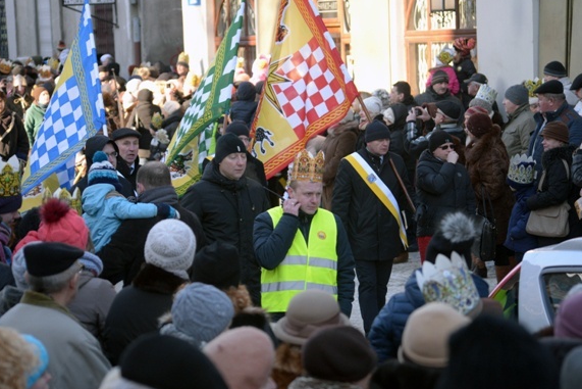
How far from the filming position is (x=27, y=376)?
13.1ft

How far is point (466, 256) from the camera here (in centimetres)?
614

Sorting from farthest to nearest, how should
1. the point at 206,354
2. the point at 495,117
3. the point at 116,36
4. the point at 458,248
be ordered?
the point at 116,36 → the point at 495,117 → the point at 458,248 → the point at 206,354

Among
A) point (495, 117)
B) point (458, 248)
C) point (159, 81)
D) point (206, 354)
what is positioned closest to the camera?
point (206, 354)

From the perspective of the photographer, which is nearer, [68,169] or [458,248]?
[458,248]

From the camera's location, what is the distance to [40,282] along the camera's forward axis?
5.29 m

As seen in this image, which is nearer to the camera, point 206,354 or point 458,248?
point 206,354

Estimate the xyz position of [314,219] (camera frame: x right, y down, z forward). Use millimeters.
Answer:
(146, 152, 7490)

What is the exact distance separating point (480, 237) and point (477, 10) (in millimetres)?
5872

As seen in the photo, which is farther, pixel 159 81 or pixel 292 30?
pixel 159 81

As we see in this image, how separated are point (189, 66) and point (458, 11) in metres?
6.93

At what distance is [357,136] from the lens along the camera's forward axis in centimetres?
1171

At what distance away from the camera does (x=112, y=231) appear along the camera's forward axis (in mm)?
7673

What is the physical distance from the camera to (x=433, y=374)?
12.9 ft

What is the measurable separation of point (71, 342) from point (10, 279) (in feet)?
4.08

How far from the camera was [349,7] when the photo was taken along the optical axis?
18784 mm

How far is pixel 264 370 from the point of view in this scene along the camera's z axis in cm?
390

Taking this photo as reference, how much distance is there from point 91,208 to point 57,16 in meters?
24.9

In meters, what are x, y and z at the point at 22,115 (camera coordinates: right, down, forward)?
(-4.33, -1.27, 19.41)

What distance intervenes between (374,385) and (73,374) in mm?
1659

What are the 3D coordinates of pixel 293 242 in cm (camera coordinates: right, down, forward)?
(1, 29, 739)

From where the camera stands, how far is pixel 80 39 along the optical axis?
10807 millimetres

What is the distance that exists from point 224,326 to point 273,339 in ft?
3.52
